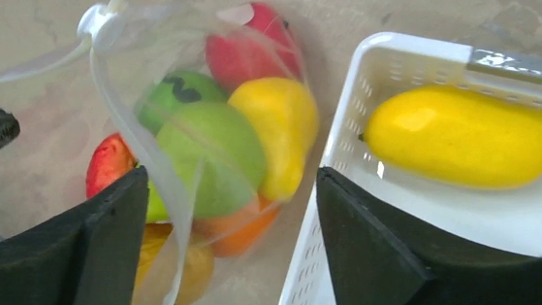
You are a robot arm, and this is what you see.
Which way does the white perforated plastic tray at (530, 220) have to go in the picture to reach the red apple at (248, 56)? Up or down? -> up
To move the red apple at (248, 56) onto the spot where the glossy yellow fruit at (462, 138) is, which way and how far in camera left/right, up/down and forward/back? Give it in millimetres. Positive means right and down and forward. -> (+134, +57, -44)
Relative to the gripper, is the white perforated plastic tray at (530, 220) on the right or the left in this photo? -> right
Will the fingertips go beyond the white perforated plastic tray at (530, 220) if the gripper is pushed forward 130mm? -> Yes.
